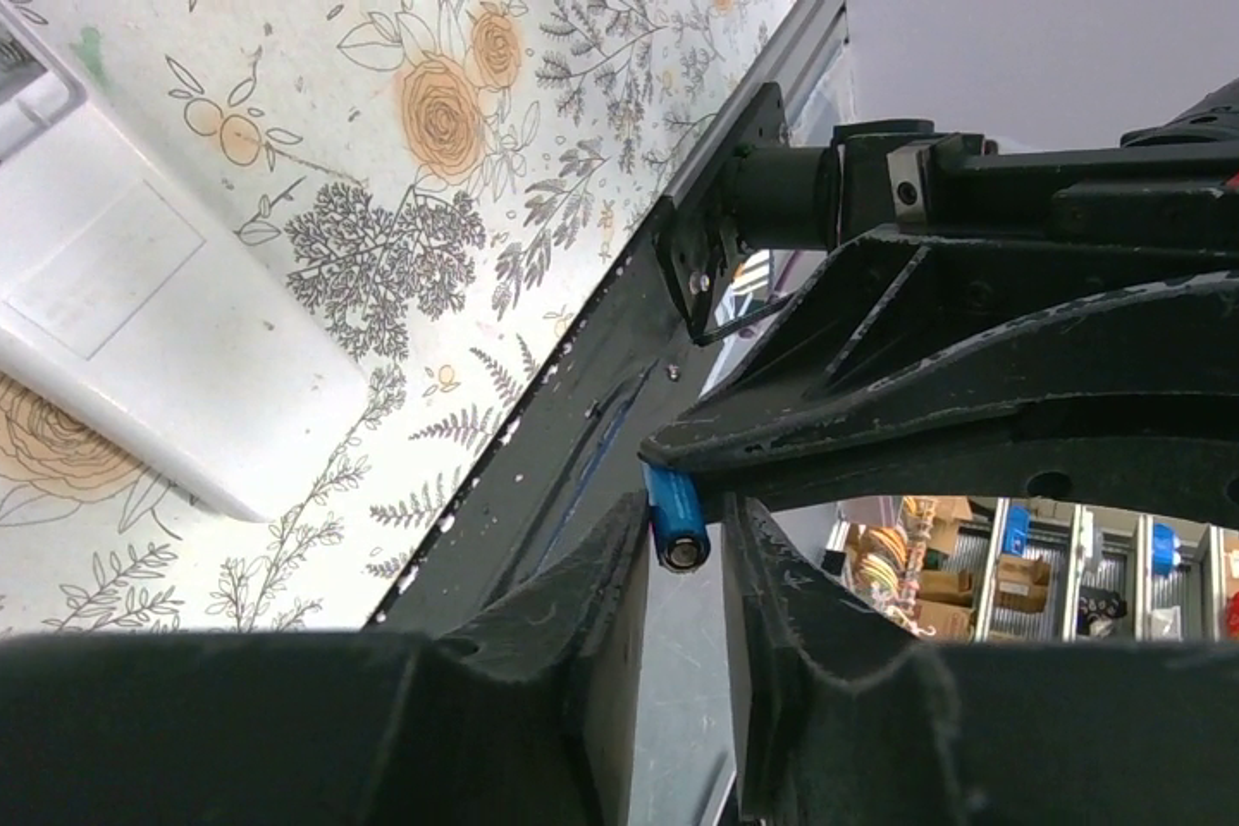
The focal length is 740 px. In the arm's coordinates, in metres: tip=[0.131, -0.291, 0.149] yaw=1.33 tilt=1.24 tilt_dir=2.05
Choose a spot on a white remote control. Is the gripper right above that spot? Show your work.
White remote control: pixel (135, 319)
Where the gripper would land: (287, 450)
Error right in the image ≈ -0.033 m
Error up in the image ≈ 0.037 m
Image right, in the arm's axes = (cos(yaw), sin(yaw)) = (cos(1.33), sin(1.33)) = (0.238, 0.971)
Image up, in the arm's axes = (-sin(yaw), cos(yaw)) = (-0.971, 0.238)
Move = error right × image right + error up × image up = -0.033 × (0.238, 0.971) + 0.037 × (-0.971, 0.238) = (-0.044, -0.023) m
Goal = tip + move = (0.131, -0.291) + (-0.044, -0.023) = (0.087, -0.314) m
Length of the move = √((-0.044)² + (-0.023)²) = 0.050 m
Lined up (within 0.02 m)? 0.050 ≥ 0.02, so no
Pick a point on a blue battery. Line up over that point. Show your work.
Blue battery: pixel (677, 523)
Where the gripper would land: (287, 450)
Error right in the image ≈ -0.007 m (measured in the arm's xy plane; from this camera angle, the point appears right of the landing spot)
Error up in the image ≈ 0.000 m
Image right, in the arm's axes = (cos(yaw), sin(yaw)) = (cos(1.33), sin(1.33)) = (0.238, 0.971)
Image up, in the arm's axes = (-sin(yaw), cos(yaw)) = (-0.971, 0.238)
Move = error right × image right + error up × image up = -0.007 × (0.238, 0.971) + 0.000 × (-0.971, 0.238) = (-0.002, -0.007) m
Goal = tip + move = (0.131, -0.291) + (-0.002, -0.007) = (0.129, -0.298) m
Length of the move = √((-0.002)² + (-0.007)²) = 0.007 m
Lined up before the move (within 0.02 m)? 0.007 < 0.02, so yes
